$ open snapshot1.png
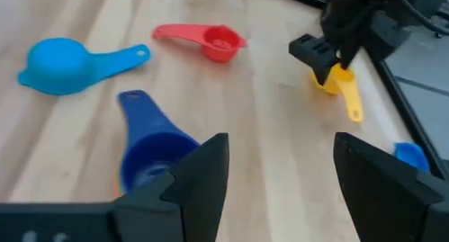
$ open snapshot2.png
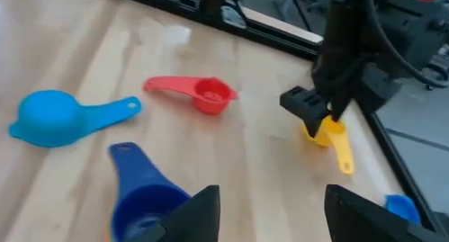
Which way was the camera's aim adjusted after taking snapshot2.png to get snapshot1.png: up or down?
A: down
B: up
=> A: down
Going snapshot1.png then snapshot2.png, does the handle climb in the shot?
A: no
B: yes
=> A: no
